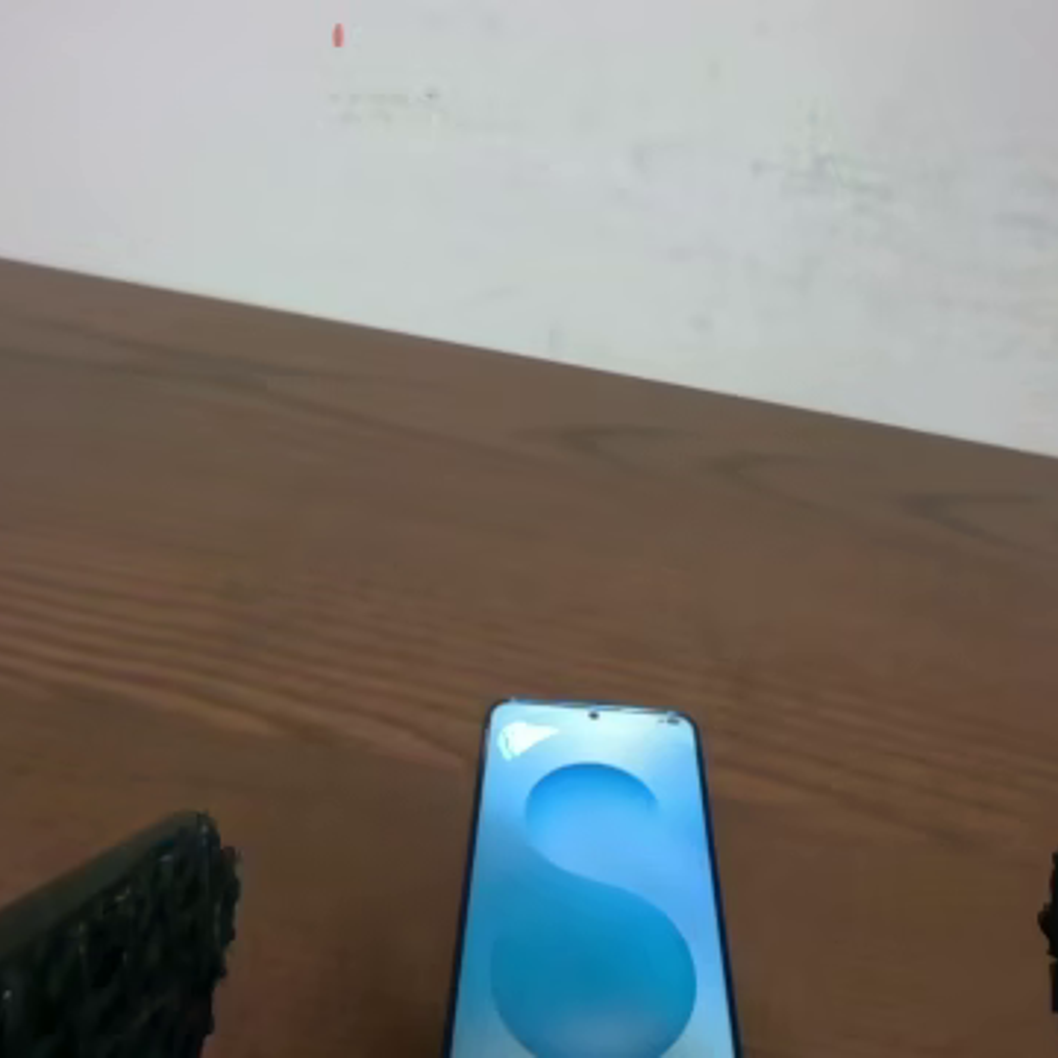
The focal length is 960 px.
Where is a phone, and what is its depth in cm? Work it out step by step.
Pixel: (595, 944)
Edge pixels: (468, 878), (715, 878)
Size in pixels = 715 − 468 = 247 px
True size ≈ 7.4 cm
Distance from the camera = focal length × true size ÷ size in pixels = 960 × 7.4 ÷ 247 = 28.8 cm
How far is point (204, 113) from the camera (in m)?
0.564
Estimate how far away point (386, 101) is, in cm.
55.3
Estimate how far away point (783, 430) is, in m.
0.599
